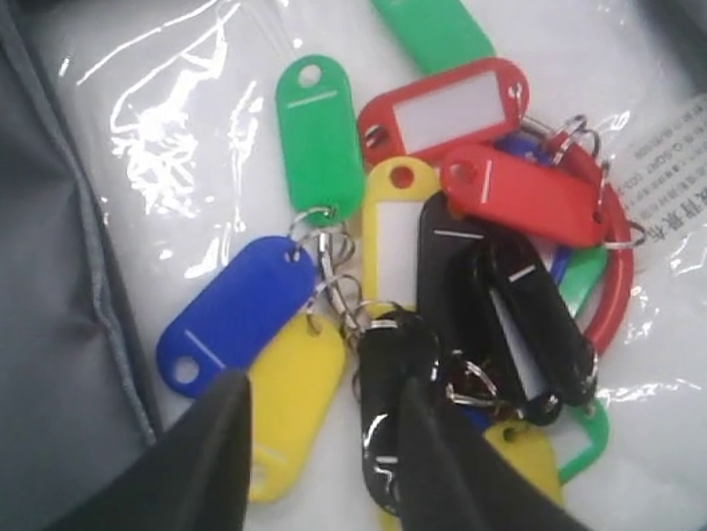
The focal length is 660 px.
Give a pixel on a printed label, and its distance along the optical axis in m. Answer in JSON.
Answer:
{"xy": [704, 158], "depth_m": 0.182}

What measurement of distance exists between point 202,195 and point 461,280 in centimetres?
7.2

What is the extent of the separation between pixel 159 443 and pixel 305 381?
0.077 m

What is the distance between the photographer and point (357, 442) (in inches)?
6.89

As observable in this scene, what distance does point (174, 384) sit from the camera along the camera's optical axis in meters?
0.161

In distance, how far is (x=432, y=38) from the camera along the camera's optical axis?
0.600 feet

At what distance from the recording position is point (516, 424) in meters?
0.168

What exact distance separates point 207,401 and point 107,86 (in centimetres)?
11.1

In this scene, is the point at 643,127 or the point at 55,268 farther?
the point at 643,127

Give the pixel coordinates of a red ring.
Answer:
(620, 272)

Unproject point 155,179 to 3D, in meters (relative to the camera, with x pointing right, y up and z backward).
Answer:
(-0.053, 0.023, -0.174)

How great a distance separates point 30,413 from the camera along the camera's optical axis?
0.132m

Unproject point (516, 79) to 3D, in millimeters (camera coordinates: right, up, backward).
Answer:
(43, 50, -177)

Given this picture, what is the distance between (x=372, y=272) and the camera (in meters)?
0.171

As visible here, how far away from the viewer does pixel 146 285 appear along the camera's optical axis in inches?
6.66

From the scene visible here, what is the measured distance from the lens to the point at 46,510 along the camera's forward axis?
0.133m

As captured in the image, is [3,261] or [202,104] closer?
[3,261]

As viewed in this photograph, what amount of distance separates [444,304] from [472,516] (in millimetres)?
91
